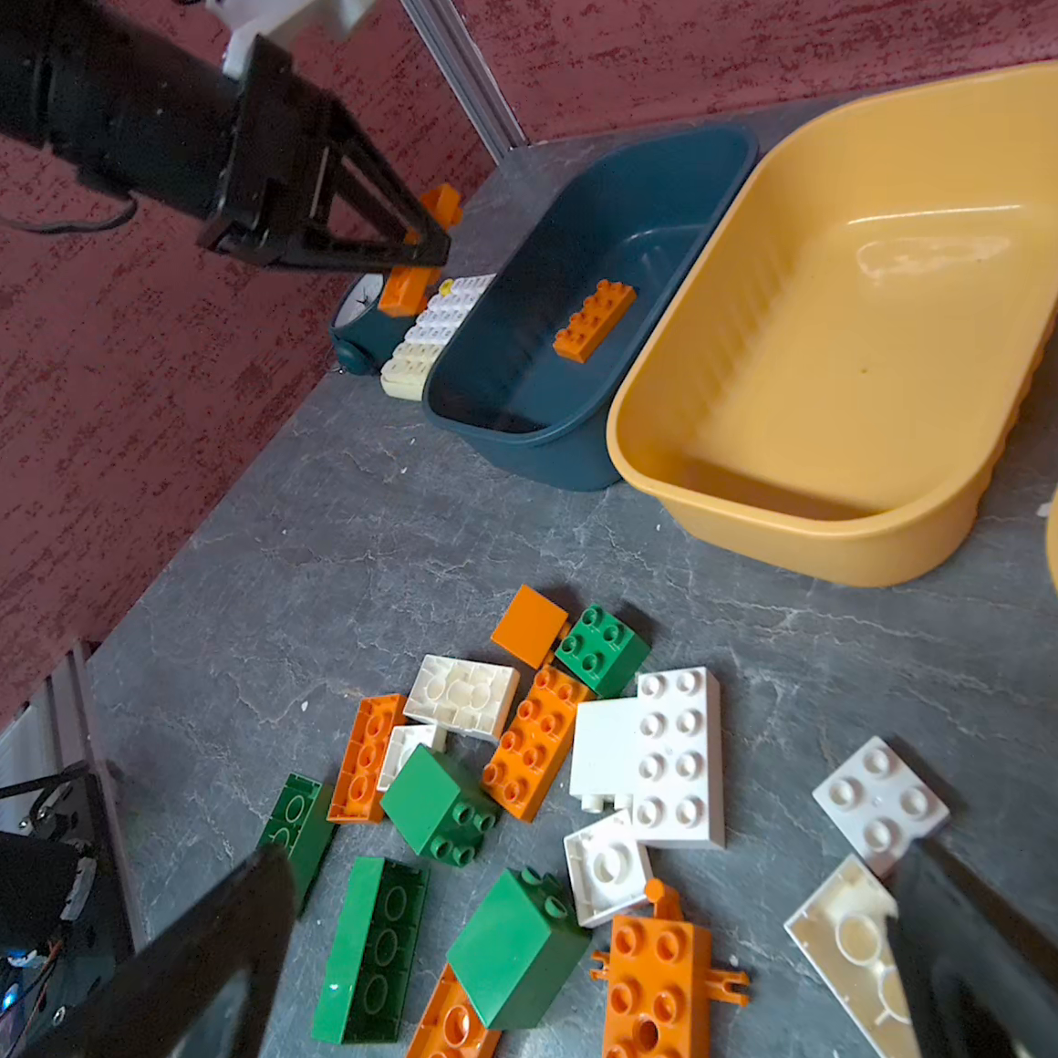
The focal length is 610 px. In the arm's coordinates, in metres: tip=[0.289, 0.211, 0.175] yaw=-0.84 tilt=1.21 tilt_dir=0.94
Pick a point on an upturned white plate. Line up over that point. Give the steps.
Upturned white plate: at (842, 938)
Going straight down, the gripper lands at: (819, 994)
Error right in the image ≈ 0.014 m
Error up in the image ≈ 0.011 m
Image right, in the arm's axes = (cos(yaw), sin(yaw)) = (cos(-0.84), sin(-0.84)) = (0.667, -0.745)
Image up, in the arm's axes = (-sin(yaw), cos(yaw)) = (0.745, 0.667)
Move = error right · image right + error up · image up = 0.014 · (0.667, -0.745) + 0.011 · (0.745, 0.667) = (0.018, -0.003) m
Target = tip + move = (0.289, 0.211) + (0.018, -0.003) = (0.307, 0.208) m
Length of the move = √(0.018² + (-0.003)²) = 0.018 m
Lined up before the move (within 0.02 m)? 0.018 < 0.02, so yes
